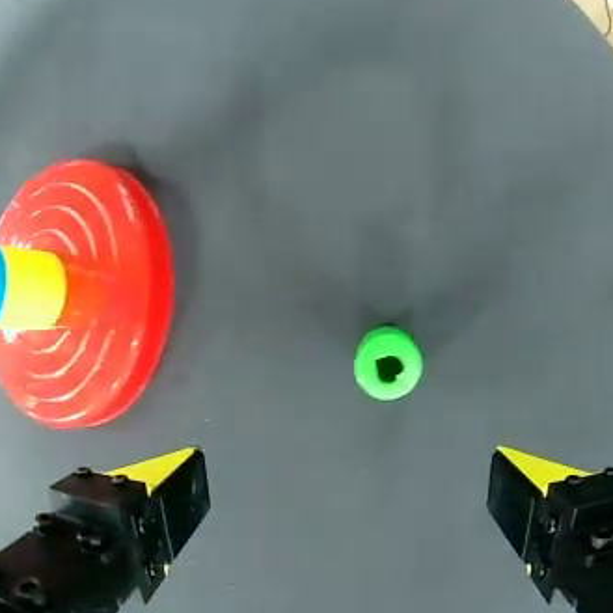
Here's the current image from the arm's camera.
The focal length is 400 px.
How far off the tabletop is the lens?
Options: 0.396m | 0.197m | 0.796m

0.197m

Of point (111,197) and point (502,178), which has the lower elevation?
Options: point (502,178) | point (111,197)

point (502,178)

